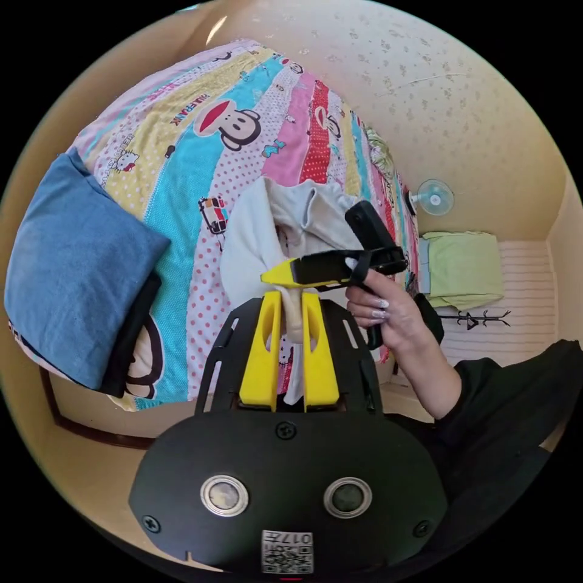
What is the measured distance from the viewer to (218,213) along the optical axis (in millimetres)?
274

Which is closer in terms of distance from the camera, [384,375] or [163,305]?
[163,305]

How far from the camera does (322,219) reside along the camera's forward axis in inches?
16.27

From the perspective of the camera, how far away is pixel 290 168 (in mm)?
376

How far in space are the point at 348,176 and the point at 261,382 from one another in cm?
73.3

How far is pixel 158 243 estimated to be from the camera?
200 mm

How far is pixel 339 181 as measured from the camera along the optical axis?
50.4 centimetres

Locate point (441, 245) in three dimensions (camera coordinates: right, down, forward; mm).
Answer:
(1900, -686, 1654)

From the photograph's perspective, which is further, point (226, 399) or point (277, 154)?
point (277, 154)

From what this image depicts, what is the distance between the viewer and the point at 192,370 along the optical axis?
24.3cm

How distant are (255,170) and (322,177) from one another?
0.780 ft

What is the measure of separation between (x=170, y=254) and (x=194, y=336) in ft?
0.45

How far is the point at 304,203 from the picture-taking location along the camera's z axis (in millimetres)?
357

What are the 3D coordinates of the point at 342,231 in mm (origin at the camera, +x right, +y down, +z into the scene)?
(141, -196, 470)

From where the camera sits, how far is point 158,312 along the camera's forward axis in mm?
214

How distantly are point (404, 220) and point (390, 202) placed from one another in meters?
0.30

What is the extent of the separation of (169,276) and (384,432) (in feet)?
0.99

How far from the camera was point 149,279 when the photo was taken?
196mm

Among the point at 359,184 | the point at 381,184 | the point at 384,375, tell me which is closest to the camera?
the point at 359,184

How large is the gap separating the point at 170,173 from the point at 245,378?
349 millimetres

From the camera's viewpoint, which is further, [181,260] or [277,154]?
[277,154]

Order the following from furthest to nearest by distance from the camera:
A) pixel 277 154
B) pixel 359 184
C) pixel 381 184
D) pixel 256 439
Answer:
pixel 381 184 → pixel 359 184 → pixel 277 154 → pixel 256 439

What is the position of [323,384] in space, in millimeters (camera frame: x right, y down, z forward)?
(12, 37, 67)
